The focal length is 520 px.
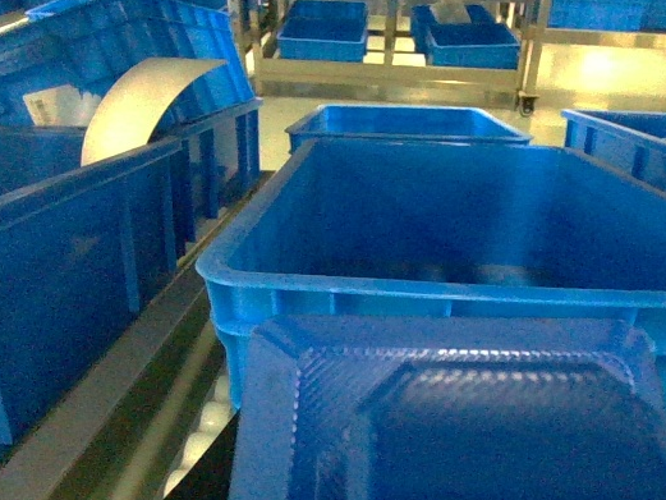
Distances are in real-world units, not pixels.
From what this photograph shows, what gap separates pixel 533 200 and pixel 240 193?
526 mm

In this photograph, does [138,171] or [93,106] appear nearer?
[138,171]

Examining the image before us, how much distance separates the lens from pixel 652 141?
658mm

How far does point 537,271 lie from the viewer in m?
0.63

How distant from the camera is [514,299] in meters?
0.22

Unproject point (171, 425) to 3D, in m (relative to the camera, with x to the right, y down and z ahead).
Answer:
(-0.121, 0.133, 0.397)

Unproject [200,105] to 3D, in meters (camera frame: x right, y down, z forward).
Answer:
(-0.178, -0.195, 0.721)

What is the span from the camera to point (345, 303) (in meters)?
0.23

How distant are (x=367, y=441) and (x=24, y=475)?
0.33 metres

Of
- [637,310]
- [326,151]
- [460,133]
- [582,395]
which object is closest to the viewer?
[582,395]

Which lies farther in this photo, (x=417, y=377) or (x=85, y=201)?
(x=85, y=201)

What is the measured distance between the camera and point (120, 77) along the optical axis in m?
0.64

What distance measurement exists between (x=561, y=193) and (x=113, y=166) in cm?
46.9

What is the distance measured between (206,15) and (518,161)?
0.56m

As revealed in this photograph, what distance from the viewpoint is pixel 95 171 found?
427 mm

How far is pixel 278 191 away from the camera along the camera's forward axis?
1.286 ft

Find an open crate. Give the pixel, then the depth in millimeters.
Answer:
(490,266), 649 millimeters

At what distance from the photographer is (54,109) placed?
25.80 inches
